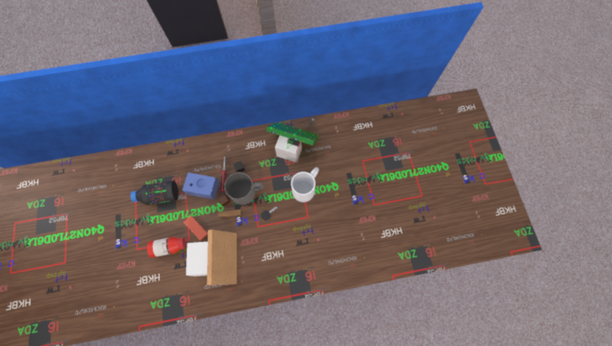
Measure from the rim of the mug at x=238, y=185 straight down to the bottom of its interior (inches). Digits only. 3
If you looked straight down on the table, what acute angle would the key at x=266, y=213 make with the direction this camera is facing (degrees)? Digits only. 52
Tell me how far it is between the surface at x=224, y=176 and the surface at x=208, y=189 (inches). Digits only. 3
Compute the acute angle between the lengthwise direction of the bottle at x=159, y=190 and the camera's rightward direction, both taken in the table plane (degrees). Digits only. 9
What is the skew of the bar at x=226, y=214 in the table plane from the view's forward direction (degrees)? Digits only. 83
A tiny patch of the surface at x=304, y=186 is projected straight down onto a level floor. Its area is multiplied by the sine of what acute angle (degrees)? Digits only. 90
